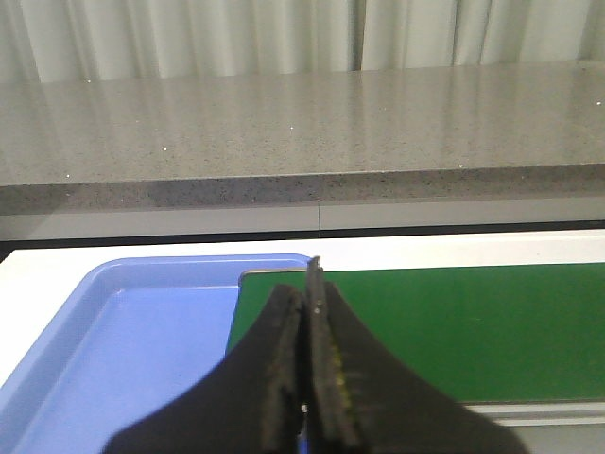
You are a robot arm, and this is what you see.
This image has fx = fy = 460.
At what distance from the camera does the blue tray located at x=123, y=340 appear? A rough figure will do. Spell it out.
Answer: four hundred fifty-nine millimetres
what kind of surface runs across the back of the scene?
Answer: a speckled grey-brown countertop
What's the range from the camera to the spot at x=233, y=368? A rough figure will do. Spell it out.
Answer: seventy-nine millimetres
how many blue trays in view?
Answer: just one
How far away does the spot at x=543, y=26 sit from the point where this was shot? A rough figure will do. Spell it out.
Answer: one thousand one hundred thirty-four millimetres
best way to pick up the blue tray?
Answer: Grip it by its raised rim and keep it level as you lift.
